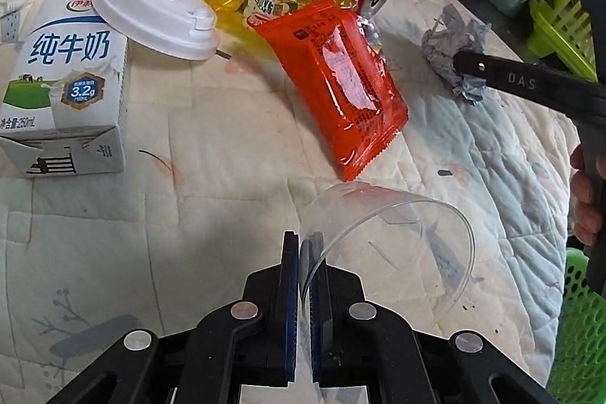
Suppose the photo is turned upside down. Does the orange wrapper at (346,86) end up nearer the top than the white lid?
a) yes
b) no
-> a
If this photo were mirrored by mistake, on which side of the white lid would the orange wrapper at (346,86) appear, left or right?
a) left
b) right
-> a
Going straight to the yellow wrapper at (257,1) from the white lid, does the wrist move toward the image's left or right side?
a) left
b) right
-> b
